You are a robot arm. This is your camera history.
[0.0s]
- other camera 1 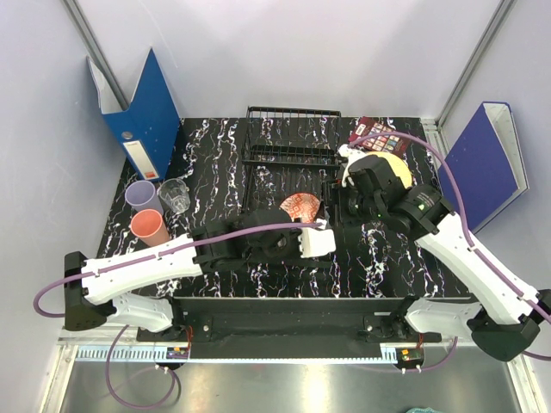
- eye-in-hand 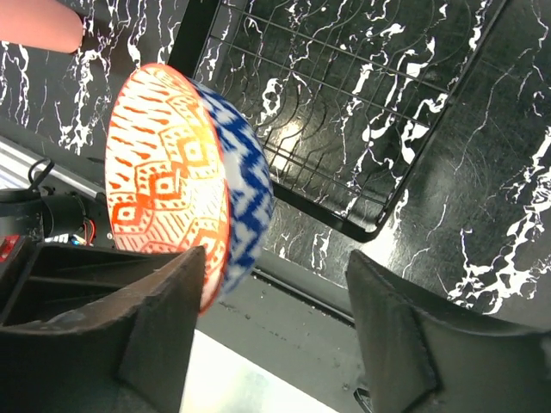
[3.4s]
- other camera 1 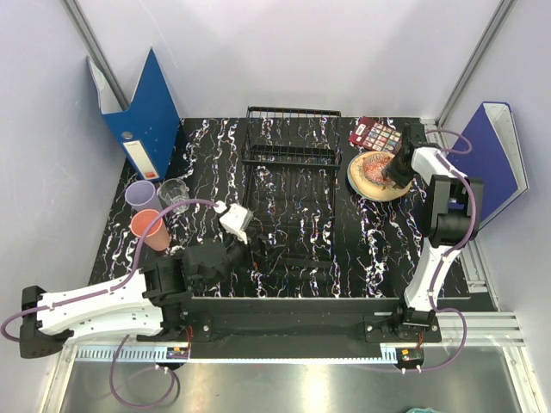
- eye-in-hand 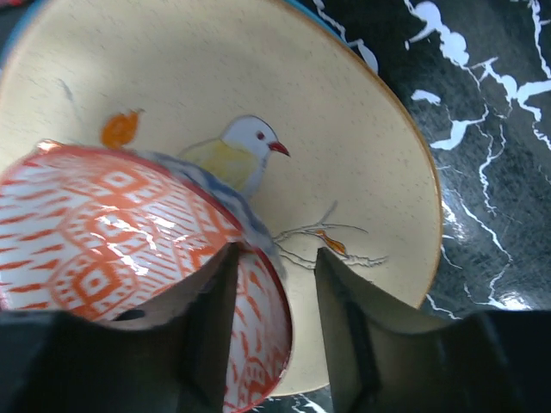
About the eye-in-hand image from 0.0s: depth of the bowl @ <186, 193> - 0.192 m
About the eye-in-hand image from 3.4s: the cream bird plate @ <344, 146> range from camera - 0.126 m
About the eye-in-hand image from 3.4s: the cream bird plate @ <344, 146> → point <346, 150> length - 0.002 m
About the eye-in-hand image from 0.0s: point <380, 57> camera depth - 0.358 m
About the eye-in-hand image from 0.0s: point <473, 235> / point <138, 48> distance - 0.483 m
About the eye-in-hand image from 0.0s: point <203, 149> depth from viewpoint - 0.174 m
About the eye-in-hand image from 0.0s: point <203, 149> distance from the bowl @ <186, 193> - 0.032 m
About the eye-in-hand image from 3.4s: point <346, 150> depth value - 0.127 m
